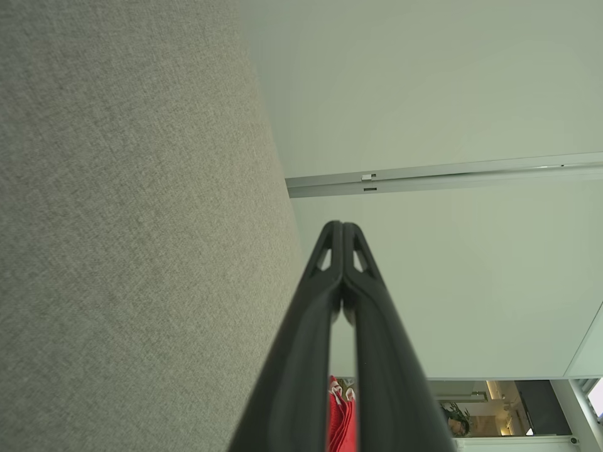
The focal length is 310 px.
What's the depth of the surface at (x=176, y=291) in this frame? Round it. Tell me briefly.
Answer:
Estimated at 20 centimeters.
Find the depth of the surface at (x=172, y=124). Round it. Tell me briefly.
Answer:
Approximately 20 centimeters.
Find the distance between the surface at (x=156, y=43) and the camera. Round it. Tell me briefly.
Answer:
19 centimeters.
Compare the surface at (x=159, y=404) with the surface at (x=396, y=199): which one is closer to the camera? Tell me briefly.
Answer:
Looks like the surface at (x=159, y=404).
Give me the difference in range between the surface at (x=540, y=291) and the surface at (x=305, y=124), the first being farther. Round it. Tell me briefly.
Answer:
My estimate is 19 centimeters.
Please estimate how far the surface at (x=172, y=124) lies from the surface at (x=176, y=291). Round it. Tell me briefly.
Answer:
That's roughly 11 centimeters.
